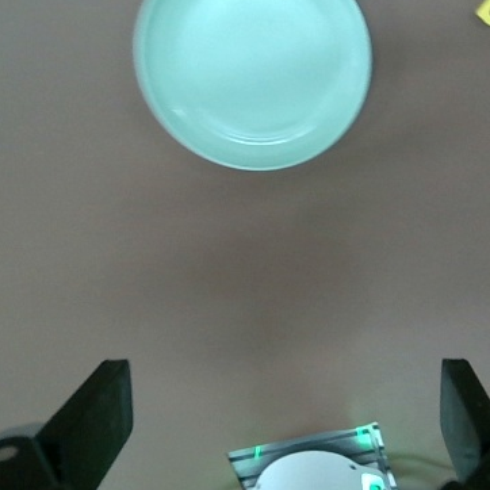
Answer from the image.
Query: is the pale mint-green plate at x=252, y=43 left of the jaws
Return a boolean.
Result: True
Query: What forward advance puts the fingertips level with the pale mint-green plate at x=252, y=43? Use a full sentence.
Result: Projected onto the approach axis, the distance from the fingertips to the pale mint-green plate at x=252, y=43 comes to 30.9 centimeters.
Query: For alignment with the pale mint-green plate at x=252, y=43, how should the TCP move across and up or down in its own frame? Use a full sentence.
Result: The in-plane displacement from the gripper axis to the pale mint-green plate at x=252, y=43 amounts to 5.0 centimeters to the left and 14.8 centimeters up.
